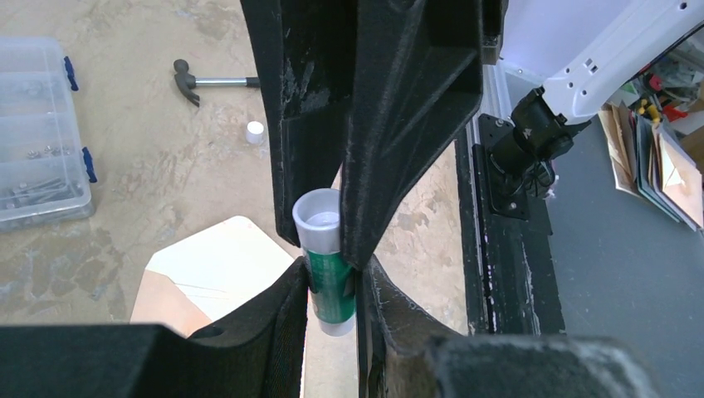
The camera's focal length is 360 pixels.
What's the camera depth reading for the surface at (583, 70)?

About 42.4 cm.

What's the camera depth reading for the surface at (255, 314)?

About 8.4 cm.

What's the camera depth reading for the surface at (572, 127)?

About 46.6 cm.

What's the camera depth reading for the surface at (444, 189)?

About 52.7 cm.

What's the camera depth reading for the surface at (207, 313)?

About 33.9 cm.

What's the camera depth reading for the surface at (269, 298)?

About 9.6 cm.

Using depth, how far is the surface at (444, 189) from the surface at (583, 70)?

About 22.5 cm.

